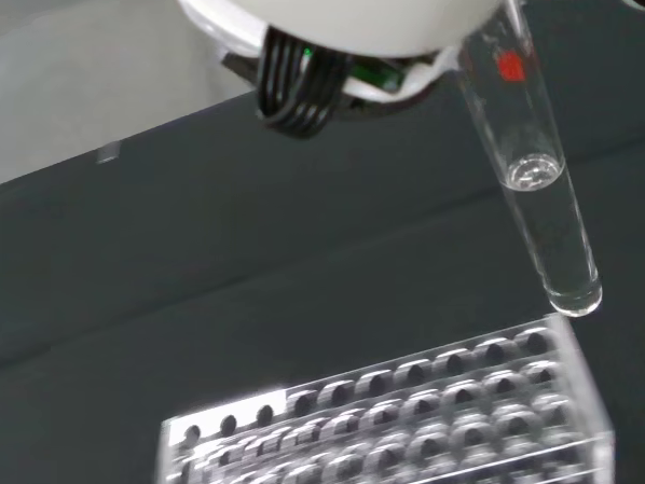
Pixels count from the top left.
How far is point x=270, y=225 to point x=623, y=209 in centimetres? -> ~31.1cm.
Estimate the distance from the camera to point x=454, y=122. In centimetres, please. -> ~66.0cm.
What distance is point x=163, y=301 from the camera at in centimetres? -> ~61.0cm.
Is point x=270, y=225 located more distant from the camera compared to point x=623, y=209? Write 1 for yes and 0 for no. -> 1
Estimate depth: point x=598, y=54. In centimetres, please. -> ~66.2cm.
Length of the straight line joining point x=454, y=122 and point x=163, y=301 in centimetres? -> ~33.3cm.
